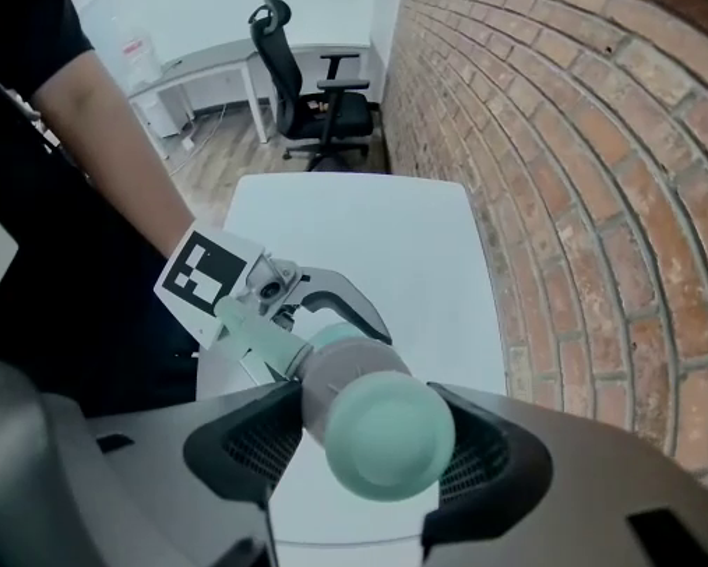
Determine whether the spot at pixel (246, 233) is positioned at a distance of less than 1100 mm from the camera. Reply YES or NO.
YES

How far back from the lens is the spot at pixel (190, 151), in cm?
The camera is 162.4 cm from the spot at pixel (190, 151).

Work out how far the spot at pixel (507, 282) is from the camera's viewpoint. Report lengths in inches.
That's 14.2 in.

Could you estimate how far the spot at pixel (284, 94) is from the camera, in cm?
88.1 cm, roughly.

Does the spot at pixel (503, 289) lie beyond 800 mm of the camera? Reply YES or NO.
NO

